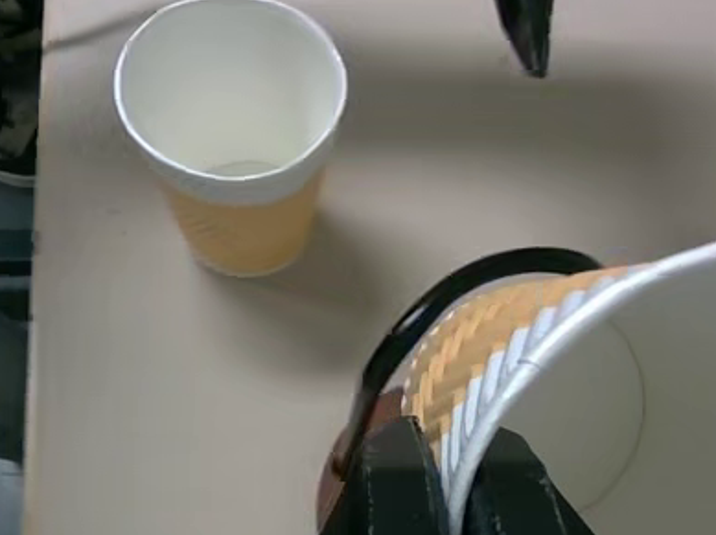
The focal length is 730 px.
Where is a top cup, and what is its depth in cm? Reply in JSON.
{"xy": [229, 83], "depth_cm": 26.3}
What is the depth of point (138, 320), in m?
0.292
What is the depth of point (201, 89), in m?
0.261
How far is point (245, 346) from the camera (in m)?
0.293
